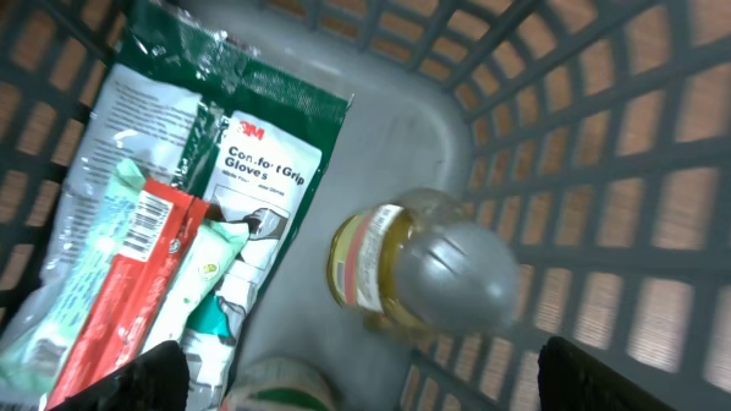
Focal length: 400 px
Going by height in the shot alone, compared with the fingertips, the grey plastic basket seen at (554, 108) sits higher.
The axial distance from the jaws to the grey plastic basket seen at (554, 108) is 12.8 cm.
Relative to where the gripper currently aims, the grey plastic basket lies 9.4 cm right and 3.7 cm up.
